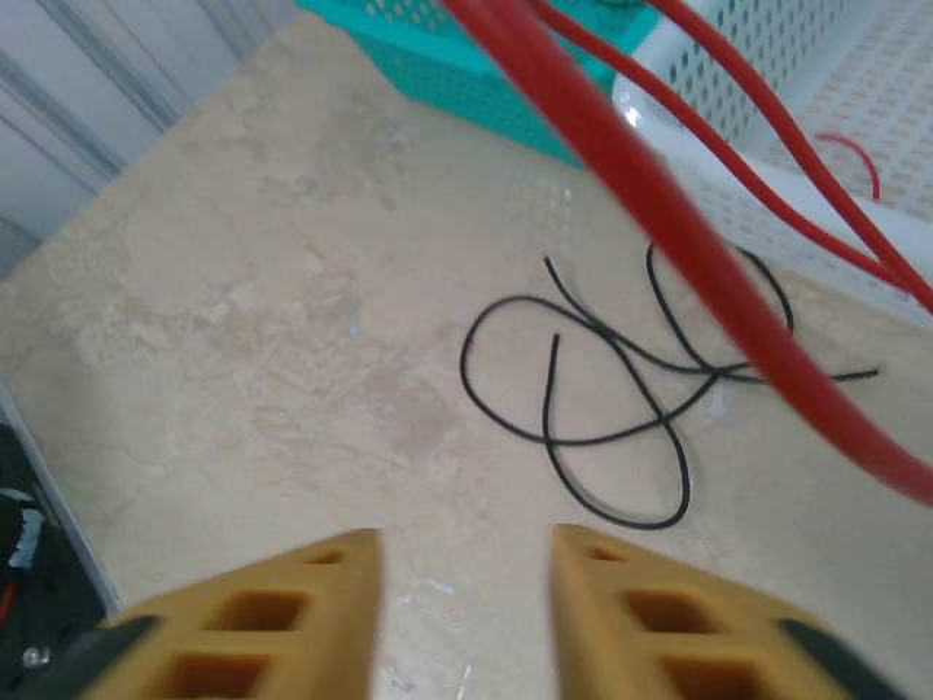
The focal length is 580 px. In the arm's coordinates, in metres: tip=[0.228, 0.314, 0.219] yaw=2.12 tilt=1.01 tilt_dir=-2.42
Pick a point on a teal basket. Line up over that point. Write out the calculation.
Teal basket: pixel (419, 47)
Going straight down, the gripper lands at: (584, 629)
Gap right in the image: about -0.053 m
Gap up in the image: about 0.288 m
Image right, in the arm's axes = (cos(yaw), sin(yaw)) = (cos(2.12), sin(2.12)) = (-0.522, 0.853)
Image up, in the arm's axes = (-sin(yaw), cos(yaw)) = (-0.853, -0.522)
Move = gap right * image right + gap up * image up = -0.053 * (-0.522, 0.853) + 0.288 * (-0.853, -0.522) = (-0.218, -0.196) m
Goal = tip + move = (0.228, 0.314) + (-0.218, -0.196) = (0.010, 0.118) m
Distance to move = sqrt((-0.218)^2 + (-0.196)^2) = 0.293 m
Already lined up (within 0.02 m)? 0.293 >= 0.02, so no
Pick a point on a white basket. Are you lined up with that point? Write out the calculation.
White basket: pixel (847, 61)
Going straight down, the gripper lands at: (584, 629)
Gap right in the image: about 0.194 m
Gap up in the image: about 0.311 m
Image right, in the arm's axes = (cos(yaw), sin(yaw)) = (cos(2.12), sin(2.12)) = (-0.522, 0.853)
Image up, in the arm's axes = (-sin(yaw), cos(yaw)) = (-0.853, -0.522)
Move = gap right * image right + gap up * image up = 0.194 * (-0.522, 0.853) + 0.311 * (-0.853, -0.522) = (-0.367, 0.003) m
Goal = tip + move = (0.228, 0.314) + (-0.367, 0.003) = (-0.139, 0.317) m
Distance to move = sqrt((-0.367)^2 + 0.003^2) = 0.367 m
Lined up (within 0.02 m)? 0.367 >= 0.02, so no
